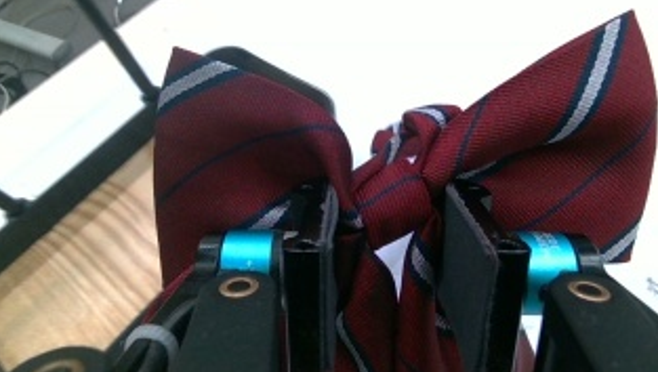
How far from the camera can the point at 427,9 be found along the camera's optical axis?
30.7 cm

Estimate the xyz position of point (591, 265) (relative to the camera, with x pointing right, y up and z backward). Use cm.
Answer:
(4.3, -1.3, -7.3)

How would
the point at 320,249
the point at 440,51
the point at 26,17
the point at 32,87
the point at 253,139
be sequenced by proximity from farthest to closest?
the point at 26,17, the point at 32,87, the point at 440,51, the point at 253,139, the point at 320,249

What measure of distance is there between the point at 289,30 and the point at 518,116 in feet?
0.835

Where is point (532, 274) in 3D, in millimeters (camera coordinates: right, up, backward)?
(33, -14, -72)

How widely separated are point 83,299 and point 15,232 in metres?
0.053

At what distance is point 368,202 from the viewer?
93 mm

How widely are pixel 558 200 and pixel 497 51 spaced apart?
0.209m

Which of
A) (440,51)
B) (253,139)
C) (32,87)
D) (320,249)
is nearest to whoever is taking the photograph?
(320,249)

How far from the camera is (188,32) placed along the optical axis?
13.16 inches

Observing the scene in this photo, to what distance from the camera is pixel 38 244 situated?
24.6 cm

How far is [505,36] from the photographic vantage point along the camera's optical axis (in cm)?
28.2

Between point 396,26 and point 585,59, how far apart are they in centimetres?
23.2

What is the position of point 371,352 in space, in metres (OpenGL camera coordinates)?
(0.008, -0.033, -0.089)

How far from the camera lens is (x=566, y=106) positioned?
8.7 cm

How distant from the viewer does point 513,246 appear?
0.070 meters

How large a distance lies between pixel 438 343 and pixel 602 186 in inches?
1.86

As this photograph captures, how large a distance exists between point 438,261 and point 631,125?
47 millimetres

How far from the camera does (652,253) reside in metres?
0.198

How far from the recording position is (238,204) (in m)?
0.093

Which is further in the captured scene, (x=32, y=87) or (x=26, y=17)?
(x=26, y=17)

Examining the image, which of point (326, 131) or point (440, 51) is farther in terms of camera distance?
point (440, 51)

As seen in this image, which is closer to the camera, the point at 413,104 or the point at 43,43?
the point at 413,104
